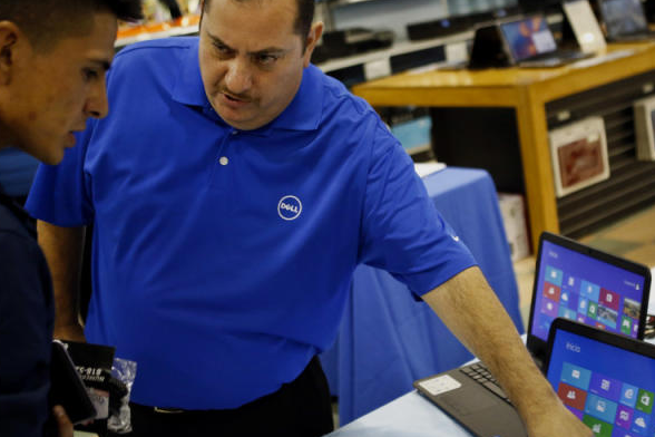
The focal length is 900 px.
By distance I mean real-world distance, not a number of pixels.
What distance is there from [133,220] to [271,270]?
0.82ft

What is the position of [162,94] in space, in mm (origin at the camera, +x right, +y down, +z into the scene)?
(-291, -219, 1630)

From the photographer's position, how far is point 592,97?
4.69 meters

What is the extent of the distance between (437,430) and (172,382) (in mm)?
484

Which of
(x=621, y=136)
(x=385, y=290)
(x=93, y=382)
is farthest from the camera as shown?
(x=621, y=136)

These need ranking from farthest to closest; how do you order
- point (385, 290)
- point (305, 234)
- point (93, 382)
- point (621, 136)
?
point (621, 136) → point (385, 290) → point (305, 234) → point (93, 382)

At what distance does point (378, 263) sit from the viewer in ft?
5.26

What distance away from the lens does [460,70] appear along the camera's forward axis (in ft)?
16.9

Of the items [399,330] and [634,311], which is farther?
[399,330]

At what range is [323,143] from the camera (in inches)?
62.8

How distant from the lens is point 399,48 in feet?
23.0

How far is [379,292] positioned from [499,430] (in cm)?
123

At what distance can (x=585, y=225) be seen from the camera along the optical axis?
4.81 meters

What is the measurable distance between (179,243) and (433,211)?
0.44m

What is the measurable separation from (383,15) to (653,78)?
2621 millimetres

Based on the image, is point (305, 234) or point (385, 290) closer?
point (305, 234)

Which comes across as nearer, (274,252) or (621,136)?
(274,252)

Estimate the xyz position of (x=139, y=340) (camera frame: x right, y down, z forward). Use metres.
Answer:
(-0.32, 0.21, 1.58)

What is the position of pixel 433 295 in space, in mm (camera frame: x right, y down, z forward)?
(179, 131, 1513)

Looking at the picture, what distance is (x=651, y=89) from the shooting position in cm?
512

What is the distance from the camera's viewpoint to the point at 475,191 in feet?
10.7

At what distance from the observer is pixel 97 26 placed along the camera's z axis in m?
0.91

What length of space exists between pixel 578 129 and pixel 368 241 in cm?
328
